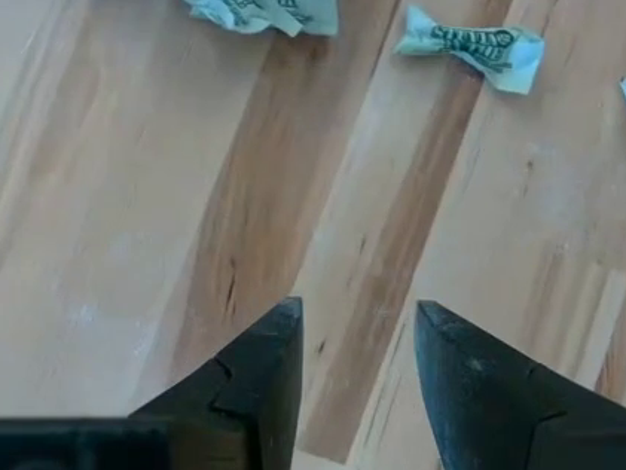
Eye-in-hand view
[INFO] distance camera to the point at x=582, y=95 (centimetres): 20.4
[INFO] camera depth of the point at x=23, y=299 (centimetres): 18.8
[INFO] the point at x=412, y=400 depth value (centimetres): 19.3
[INFO] the point at x=561, y=433 depth (from camera) (centimetres): 5.5
